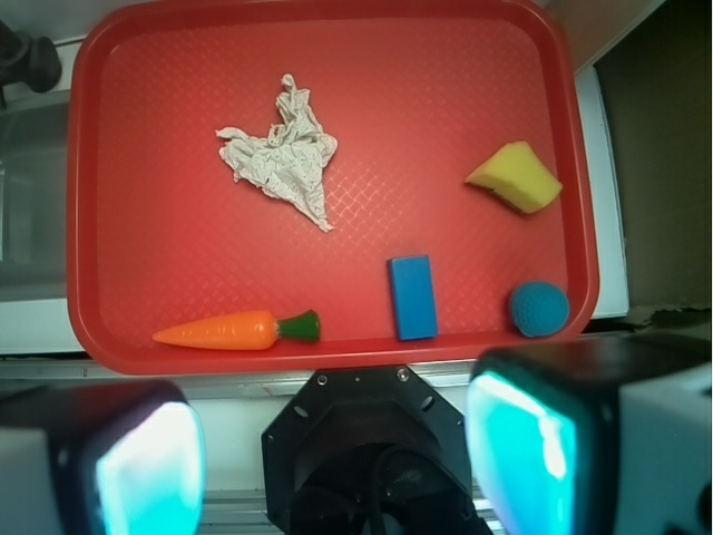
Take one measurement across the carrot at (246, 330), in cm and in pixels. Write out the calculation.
Real span: about 12.3 cm
Edges: (156, 332), (320, 329)
Span in the image = sqrt((320 - 156)^2 + (332 - 329)^2) = 164 px
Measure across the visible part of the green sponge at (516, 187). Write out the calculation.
Real span: about 5.5 cm
Edges: (491, 157), (536, 211)
Span in the image = sqrt((536 - 491)^2 + (211 - 157)^2) = 70 px
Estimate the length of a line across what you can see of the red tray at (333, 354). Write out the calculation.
Real span: about 41.0 cm
Edges: (67, 190), (586, 174)
Span in the image = sqrt((586 - 67)^2 + (190 - 174)^2) = 519 px
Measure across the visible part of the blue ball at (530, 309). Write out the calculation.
Real span: about 4.4 cm
Edges: (509, 309), (569, 309)
Span in the image = 569 - 509 = 60 px
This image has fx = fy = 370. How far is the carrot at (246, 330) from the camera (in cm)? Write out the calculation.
Distance from the camera = focal length * real span / span in the image = 370 * 12.3 / 164 = 27.8 cm
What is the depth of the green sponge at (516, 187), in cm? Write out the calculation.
Distance from the camera = focal length * real span / span in the image = 370 * 5.5 / 70 = 29.1 cm
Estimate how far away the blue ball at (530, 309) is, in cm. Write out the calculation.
Distance from the camera = focal length * real span / span in the image = 370 * 4.4 / 60 = 27.1 cm
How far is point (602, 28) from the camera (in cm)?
25.4
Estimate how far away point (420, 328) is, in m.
0.273
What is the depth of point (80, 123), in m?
0.275
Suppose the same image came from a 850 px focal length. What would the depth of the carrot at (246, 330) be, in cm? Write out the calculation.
Distance from the camera = focal length * real span / span in the image = 850 * 12.3 / 164 = 63.8 cm
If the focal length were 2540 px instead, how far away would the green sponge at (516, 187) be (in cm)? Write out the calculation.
Distance from the camera = focal length * real span / span in the image = 2540 * 5.5 / 70 = 199.6 cm
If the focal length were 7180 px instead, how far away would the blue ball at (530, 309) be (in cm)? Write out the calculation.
Distance from the camera = focal length * real span / span in the image = 7180 * 4.4 / 60 = 526.5 cm
